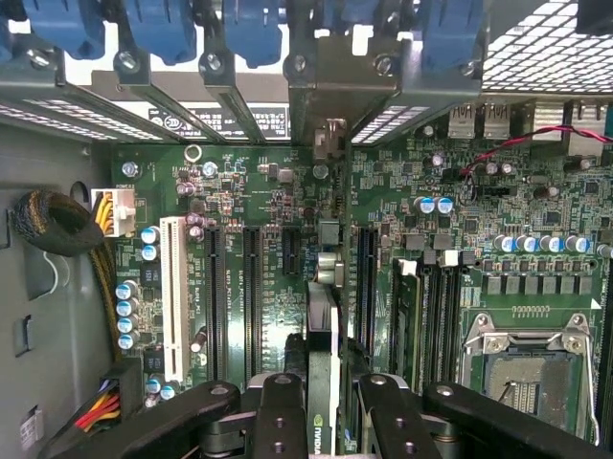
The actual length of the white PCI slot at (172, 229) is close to 85 mm.
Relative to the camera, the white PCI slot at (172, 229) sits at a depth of 190 mm.
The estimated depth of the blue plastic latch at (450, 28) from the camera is 77 mm.
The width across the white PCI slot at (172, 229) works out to 12 mm.
